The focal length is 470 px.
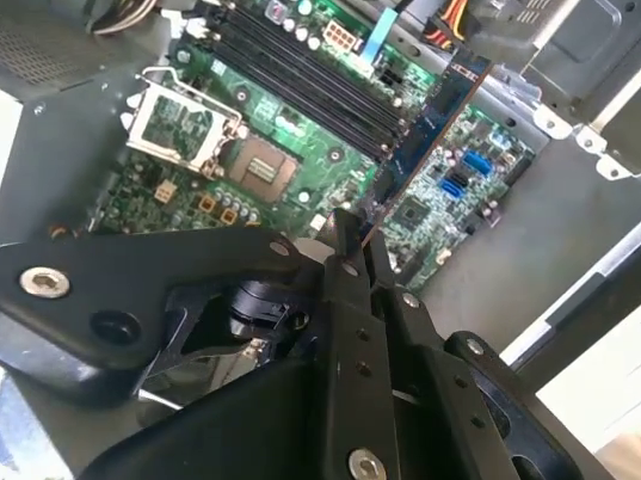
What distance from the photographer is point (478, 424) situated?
7.9 cm

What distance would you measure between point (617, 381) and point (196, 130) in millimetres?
453

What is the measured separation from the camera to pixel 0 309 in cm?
6.4

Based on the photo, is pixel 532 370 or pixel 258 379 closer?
pixel 258 379

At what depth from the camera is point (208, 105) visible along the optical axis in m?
0.32

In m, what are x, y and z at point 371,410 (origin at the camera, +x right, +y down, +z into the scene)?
(0.008, 0.026, 0.072)

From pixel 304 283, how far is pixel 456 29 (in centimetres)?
18.9

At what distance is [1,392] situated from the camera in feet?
0.22

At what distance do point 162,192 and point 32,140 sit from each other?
133 mm

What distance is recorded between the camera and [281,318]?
11.0 cm

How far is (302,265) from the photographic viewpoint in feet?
0.39

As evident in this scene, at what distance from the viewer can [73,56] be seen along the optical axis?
252 mm

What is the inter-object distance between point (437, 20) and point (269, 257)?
0.20 m

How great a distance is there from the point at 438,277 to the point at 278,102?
0.18 meters

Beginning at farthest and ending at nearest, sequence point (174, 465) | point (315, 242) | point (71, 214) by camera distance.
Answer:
point (71, 214)
point (315, 242)
point (174, 465)

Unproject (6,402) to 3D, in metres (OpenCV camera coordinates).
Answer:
(-0.045, 0.023, 0.068)

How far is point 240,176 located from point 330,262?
23.8 cm

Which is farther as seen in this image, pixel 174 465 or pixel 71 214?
pixel 71 214

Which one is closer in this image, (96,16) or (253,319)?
(253,319)

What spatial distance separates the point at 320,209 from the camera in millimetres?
357

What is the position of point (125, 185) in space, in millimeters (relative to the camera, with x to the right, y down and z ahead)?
(-144, -40, 356)

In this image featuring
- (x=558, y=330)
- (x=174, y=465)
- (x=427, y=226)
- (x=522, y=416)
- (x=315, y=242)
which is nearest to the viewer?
(x=174, y=465)

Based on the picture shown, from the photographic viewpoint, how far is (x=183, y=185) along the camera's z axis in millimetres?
353
